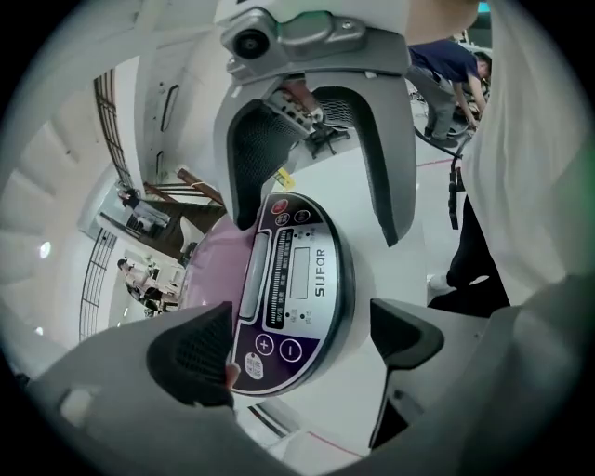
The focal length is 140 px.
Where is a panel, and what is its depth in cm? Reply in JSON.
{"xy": [297, 280], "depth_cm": 9.9}
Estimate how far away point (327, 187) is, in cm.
45.5
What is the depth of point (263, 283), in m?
0.107
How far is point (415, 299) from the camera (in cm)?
18.6
